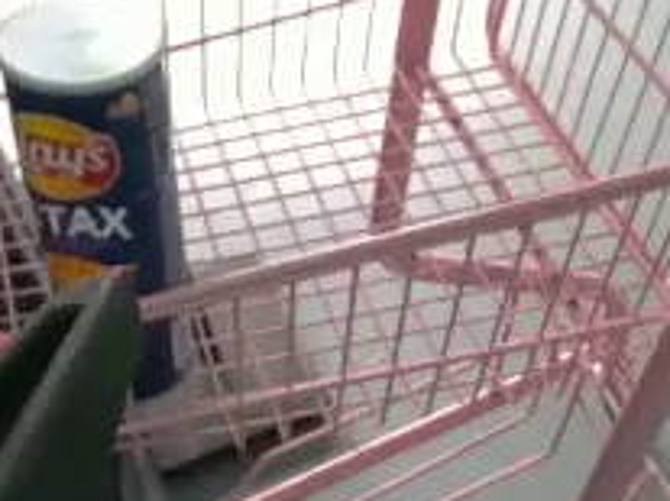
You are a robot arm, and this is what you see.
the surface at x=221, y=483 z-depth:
1251 millimeters
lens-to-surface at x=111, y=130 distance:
458 millimeters
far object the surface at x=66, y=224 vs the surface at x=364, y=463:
the surface at x=364, y=463
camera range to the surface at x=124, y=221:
495 millimeters
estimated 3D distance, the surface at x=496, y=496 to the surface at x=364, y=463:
182 millimeters
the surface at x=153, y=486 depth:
1245 millimeters
